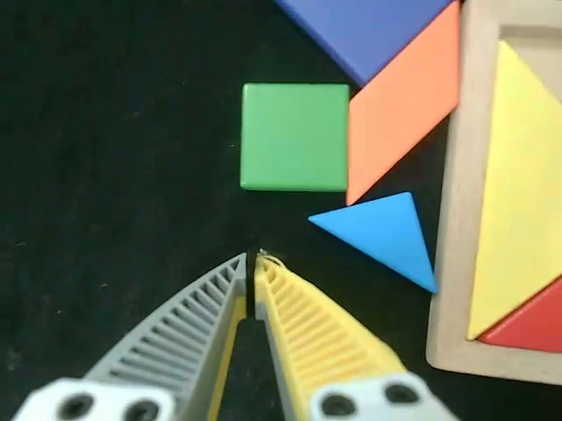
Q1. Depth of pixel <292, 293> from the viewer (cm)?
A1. 10.9 cm.

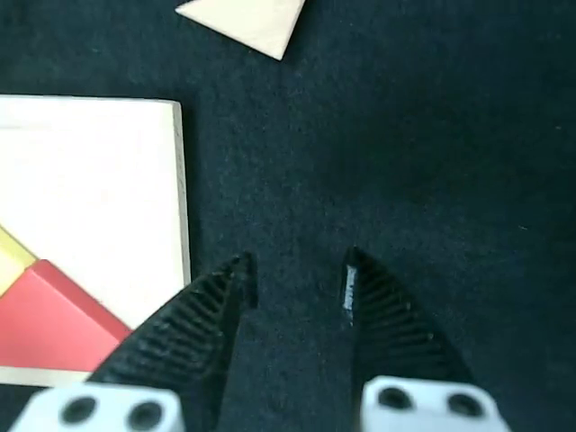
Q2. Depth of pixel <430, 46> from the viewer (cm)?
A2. 13.1 cm.

